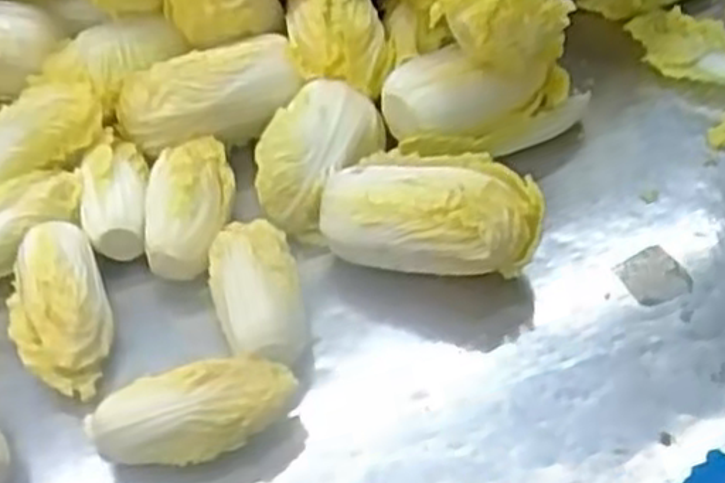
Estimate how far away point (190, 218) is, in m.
0.635
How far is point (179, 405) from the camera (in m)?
0.538
